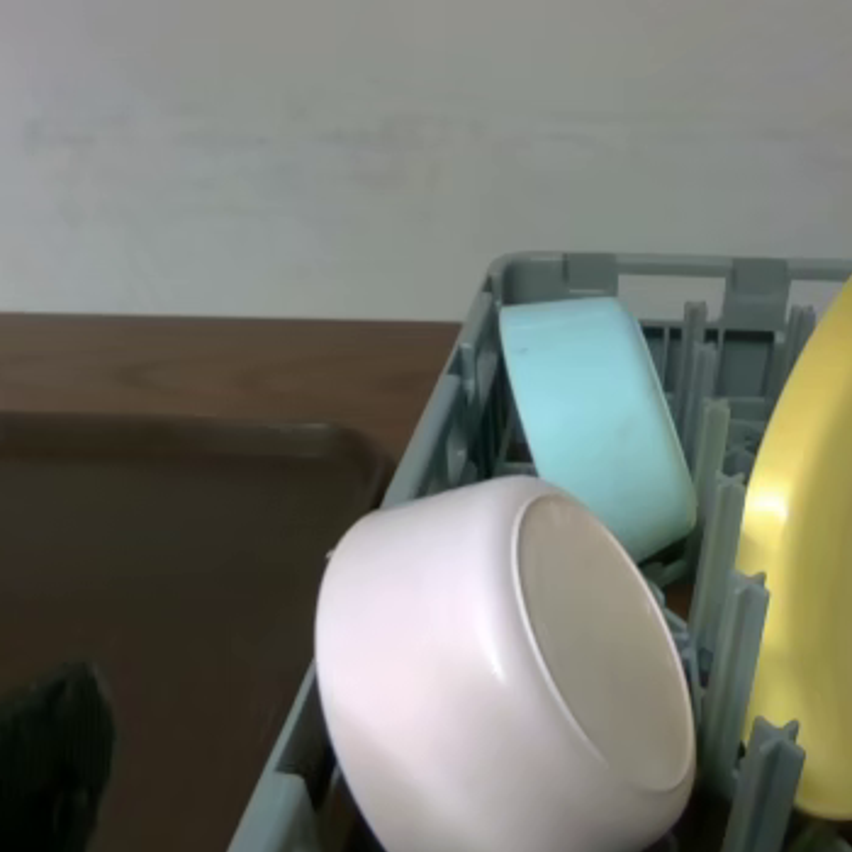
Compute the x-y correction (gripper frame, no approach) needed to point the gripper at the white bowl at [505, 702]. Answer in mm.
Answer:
You'd move 4 mm right and 49 mm down.
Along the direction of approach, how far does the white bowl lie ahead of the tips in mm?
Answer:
Around 56 mm to go.
